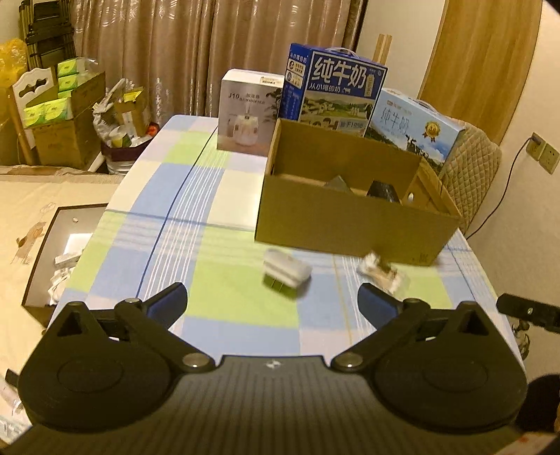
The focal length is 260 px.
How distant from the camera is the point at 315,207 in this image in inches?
14.12

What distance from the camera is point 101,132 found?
906mm

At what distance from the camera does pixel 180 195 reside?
18.56 inches

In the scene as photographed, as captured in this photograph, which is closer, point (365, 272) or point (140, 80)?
point (365, 272)

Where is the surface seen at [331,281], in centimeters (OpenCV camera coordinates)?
(8.9, 9.1, 38.3)

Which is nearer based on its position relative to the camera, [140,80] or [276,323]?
[276,323]

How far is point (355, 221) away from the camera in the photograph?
368mm

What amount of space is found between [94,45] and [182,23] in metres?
0.643

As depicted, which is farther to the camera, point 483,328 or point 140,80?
point 140,80

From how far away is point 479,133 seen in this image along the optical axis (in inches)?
27.76

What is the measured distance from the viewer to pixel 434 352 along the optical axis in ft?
0.180

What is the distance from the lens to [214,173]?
536mm

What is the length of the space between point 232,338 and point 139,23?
171.1 centimetres

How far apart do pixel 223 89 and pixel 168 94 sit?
1206 millimetres

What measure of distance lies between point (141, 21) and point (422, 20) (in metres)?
1.475

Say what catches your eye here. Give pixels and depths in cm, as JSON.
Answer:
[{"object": "white plug adapter", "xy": [285, 273], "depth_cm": 32.5}, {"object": "open cardboard box", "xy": [350, 224], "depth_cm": 37.3}, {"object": "white product box", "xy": [245, 116], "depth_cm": 54.6}]

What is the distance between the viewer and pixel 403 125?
0.639 meters

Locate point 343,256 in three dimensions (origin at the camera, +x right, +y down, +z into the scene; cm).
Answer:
(11.8, 5.8, 42.4)
